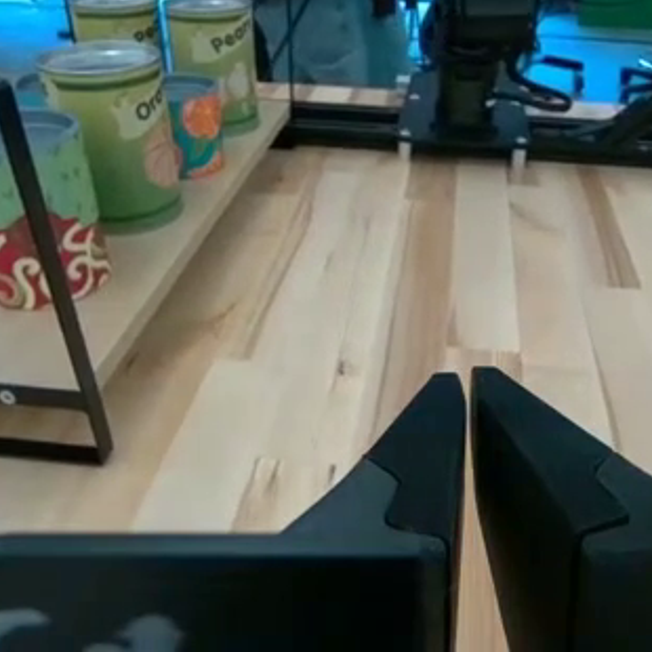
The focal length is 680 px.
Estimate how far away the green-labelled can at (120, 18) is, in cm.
46.7
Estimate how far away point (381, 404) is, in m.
0.365
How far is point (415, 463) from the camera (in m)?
0.072
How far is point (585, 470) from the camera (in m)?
0.071
